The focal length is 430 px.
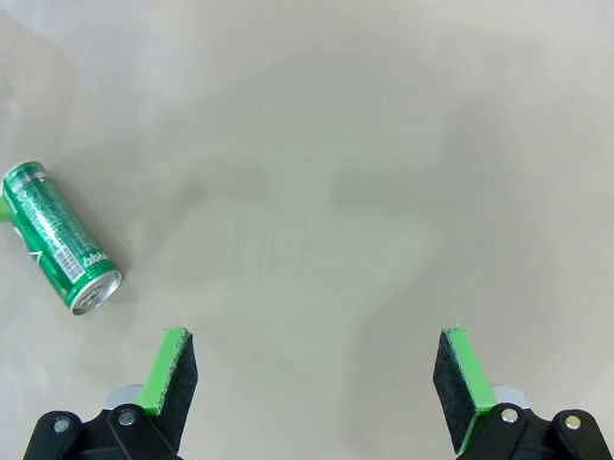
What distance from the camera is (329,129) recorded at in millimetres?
323

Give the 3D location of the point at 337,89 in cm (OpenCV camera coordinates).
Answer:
(2.3, -10.9, 32.4)

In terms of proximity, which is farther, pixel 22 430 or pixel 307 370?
pixel 22 430

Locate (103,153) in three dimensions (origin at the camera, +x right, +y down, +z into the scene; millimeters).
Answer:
(-177, -66, 344)

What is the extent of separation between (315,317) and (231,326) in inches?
2.61

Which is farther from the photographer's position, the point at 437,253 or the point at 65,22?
the point at 65,22

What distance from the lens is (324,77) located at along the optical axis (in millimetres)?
325

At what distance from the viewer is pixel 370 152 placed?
319mm

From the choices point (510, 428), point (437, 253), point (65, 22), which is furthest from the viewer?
point (65, 22)

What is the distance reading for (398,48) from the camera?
320mm

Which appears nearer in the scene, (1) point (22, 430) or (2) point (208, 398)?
(2) point (208, 398)

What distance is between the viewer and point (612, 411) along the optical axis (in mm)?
288

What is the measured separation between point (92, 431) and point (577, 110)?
1.245 feet

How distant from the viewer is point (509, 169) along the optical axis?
0.307 metres

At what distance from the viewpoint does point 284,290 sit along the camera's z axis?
32.2 cm

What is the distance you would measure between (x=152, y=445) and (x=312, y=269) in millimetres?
245

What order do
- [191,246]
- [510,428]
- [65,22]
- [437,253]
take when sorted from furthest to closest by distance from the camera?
[65,22]
[191,246]
[437,253]
[510,428]

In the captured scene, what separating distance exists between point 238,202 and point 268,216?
2.6 centimetres

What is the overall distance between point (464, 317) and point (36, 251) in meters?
0.335

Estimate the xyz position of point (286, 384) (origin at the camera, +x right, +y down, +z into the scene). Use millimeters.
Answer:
(-17, 119, 319)

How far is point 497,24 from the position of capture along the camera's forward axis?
0.312m

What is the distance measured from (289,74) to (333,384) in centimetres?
24.3

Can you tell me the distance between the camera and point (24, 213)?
0.296 m
